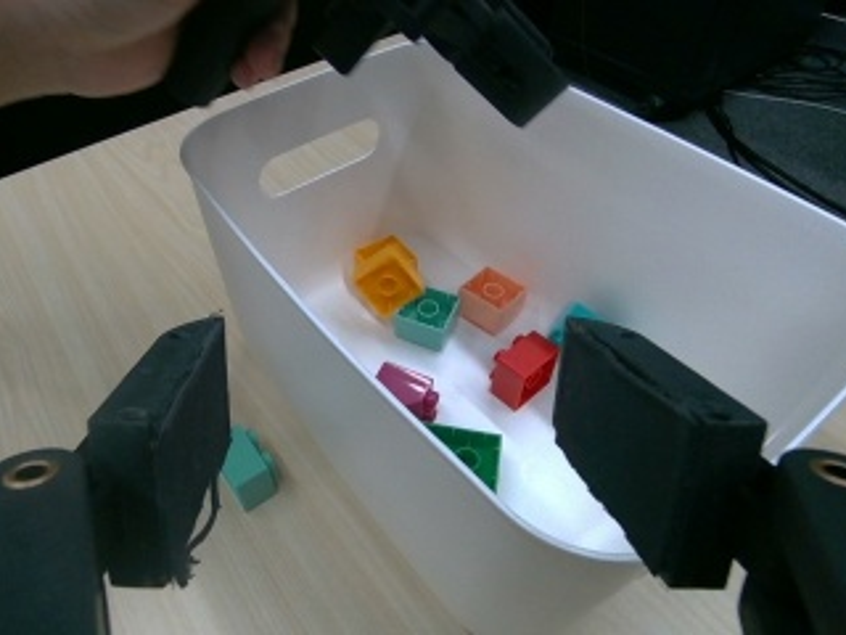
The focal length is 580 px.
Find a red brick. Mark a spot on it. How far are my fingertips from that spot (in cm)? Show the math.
Where the fingertips would meet: at (387, 361), depth: about 11.2 cm
Red brick: at (522, 366), depth: about 30.8 cm
Ahead = object depth - fingertip depth = 30.8 - 11.2 = 19.6 cm
Right of the fingertips: about 8.8 cm
Down from the fingertips: about 1.7 cm
Distance = sqrt(ahead^2 + right^2 + down^2) = sqrt(19.6^2 + 8.8^2 + 1.7^2) = 21.6 cm
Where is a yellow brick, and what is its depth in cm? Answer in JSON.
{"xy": [387, 273], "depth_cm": 37.2}
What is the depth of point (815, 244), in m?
0.22
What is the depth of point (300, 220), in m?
0.35
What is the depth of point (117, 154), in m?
0.53
